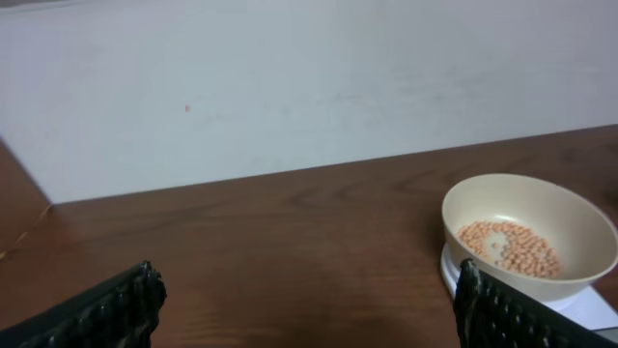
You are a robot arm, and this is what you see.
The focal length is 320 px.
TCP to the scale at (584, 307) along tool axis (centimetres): 17
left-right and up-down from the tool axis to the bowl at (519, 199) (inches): 11 to the right; 5 down
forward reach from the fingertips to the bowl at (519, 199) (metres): 0.28
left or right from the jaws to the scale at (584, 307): right
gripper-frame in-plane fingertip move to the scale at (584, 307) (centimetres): 30 to the right; 21 down
